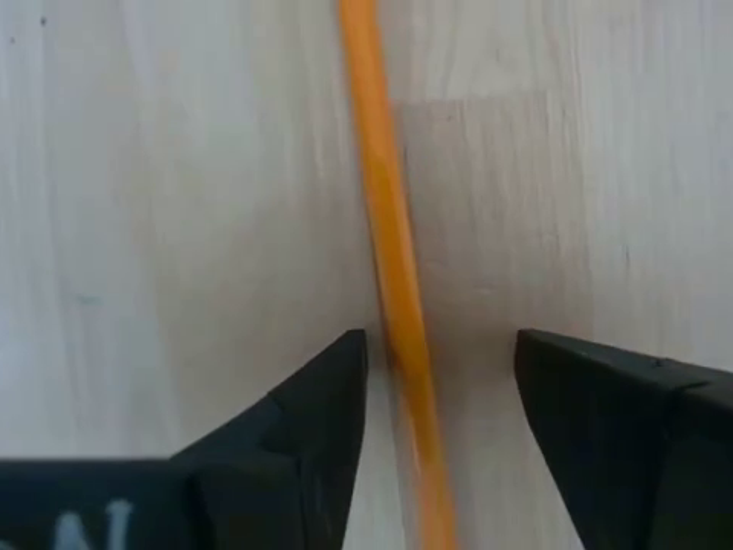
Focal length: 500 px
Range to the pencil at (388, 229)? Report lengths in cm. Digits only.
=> 9.9
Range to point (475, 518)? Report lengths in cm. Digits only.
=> 10.5
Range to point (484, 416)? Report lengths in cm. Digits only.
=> 10.2
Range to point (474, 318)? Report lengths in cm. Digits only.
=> 10.1
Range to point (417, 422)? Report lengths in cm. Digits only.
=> 10.3
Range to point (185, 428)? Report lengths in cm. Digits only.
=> 10.9
